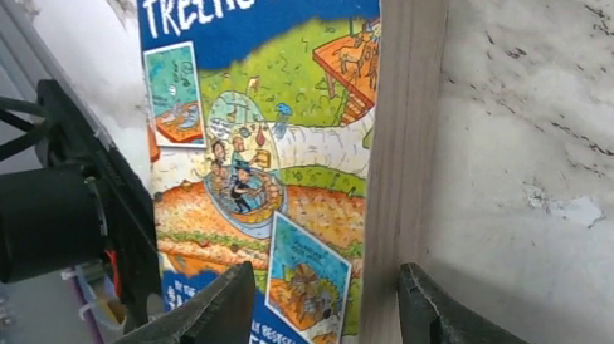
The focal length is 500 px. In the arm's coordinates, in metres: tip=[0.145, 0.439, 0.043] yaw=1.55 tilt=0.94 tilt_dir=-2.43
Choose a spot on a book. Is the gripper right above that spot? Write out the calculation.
Book: at (266, 45)
Where the gripper would land: (324, 276)
Error right in the picture ≈ -0.019 m
Error up in the picture ≈ 0.068 m
Picture right, in the arm's axes = (cos(yaw), sin(yaw)) = (cos(1.55), sin(1.55)) = (0.021, 1.000)
Picture up, in the arm's axes = (-sin(yaw), cos(yaw)) = (-1.000, 0.021)
Move = error right · picture right + error up · picture up = -0.019 · (0.021, 1.000) + 0.068 · (-1.000, 0.021) = (-0.068, -0.018) m
Target = tip + move = (0.145, 0.439) + (-0.068, -0.018) = (0.077, 0.421) m
Distance to move = √((-0.068)² + (-0.018)²) = 0.070 m
Lined up (within 0.02 m)? 0.070 ≥ 0.02, so no
